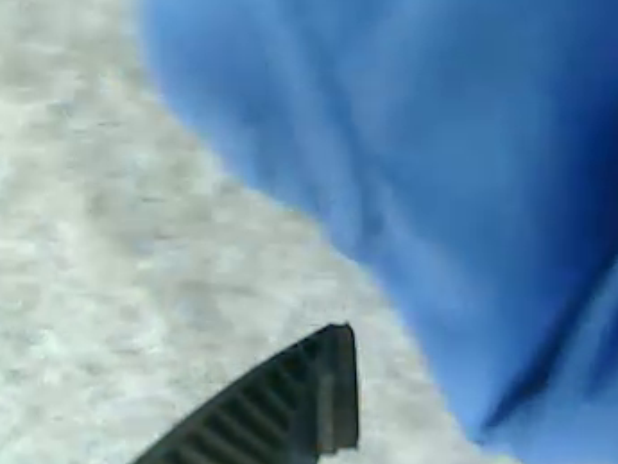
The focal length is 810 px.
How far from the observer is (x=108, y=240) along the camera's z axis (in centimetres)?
16.4

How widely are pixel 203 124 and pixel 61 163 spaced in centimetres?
3.1

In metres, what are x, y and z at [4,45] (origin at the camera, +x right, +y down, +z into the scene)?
(-0.056, -0.035, 0.157)

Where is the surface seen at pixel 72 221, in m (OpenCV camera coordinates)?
(-0.045, -0.002, 0.164)

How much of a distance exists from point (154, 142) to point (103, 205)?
17mm

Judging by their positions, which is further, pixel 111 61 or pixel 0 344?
pixel 0 344

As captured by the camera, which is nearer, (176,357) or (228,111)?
(228,111)

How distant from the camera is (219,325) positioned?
163 millimetres

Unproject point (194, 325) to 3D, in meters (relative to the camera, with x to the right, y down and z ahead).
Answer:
(-0.022, 0.018, 0.165)

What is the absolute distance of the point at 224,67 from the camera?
141mm

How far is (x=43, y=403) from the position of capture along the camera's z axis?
178mm

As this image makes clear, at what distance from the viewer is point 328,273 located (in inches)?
6.12

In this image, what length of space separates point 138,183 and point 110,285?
0.073 ft

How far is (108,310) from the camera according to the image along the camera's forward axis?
0.168 m

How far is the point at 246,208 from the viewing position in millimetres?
156

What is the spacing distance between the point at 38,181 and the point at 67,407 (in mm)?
48

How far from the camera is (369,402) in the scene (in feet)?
0.530

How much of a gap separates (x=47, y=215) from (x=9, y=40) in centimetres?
3.3

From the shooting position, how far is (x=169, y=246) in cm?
16.1

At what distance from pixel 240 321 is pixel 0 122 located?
0.193 ft
